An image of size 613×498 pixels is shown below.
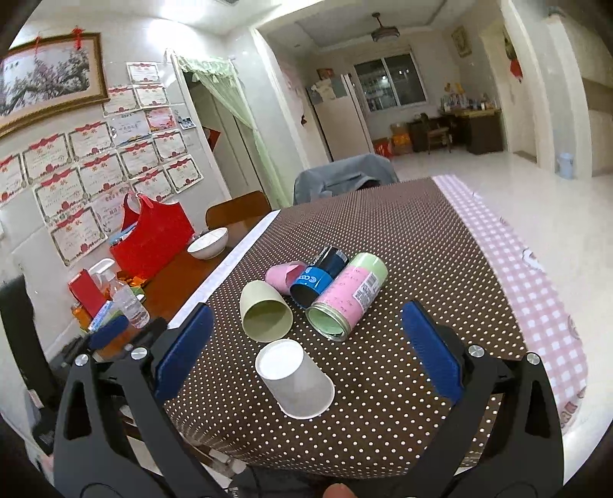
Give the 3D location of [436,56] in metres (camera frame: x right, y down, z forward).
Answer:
(2.659, -3.740, 3.256)

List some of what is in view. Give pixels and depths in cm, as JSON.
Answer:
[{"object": "pink-green can", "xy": [346, 297], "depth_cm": 30.2}, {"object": "pale green cup", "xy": [264, 313], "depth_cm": 38.4}, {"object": "pink cup", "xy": [281, 276], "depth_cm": 41.5}, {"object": "blue-black can", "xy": [320, 277], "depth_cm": 36.9}, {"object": "brown dotted tablecloth", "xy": [402, 238], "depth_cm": 48.4}, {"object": "white paper cup", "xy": [295, 377], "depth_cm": 19.7}]

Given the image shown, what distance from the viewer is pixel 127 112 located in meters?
0.923

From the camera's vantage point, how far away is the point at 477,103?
288.3 centimetres

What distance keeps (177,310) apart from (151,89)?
1476 millimetres

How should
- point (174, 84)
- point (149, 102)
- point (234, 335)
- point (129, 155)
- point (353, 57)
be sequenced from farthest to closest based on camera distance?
1. point (353, 57)
2. point (174, 84)
3. point (149, 102)
4. point (129, 155)
5. point (234, 335)

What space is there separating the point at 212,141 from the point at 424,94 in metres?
4.269

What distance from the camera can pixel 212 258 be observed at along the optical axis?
76.9 cm

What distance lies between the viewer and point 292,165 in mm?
2508

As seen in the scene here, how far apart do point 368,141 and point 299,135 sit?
5.801ft

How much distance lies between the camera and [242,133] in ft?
7.669

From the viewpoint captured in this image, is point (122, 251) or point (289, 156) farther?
point (289, 156)

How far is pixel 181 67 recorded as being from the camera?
1.320 meters

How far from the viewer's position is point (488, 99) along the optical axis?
8.537 feet

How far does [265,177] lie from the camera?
256.4 cm

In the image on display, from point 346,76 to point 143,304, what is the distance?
12.958 ft

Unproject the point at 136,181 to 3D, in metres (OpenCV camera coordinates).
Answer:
(-0.923, -0.303, 1.012)

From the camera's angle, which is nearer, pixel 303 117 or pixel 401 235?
pixel 401 235
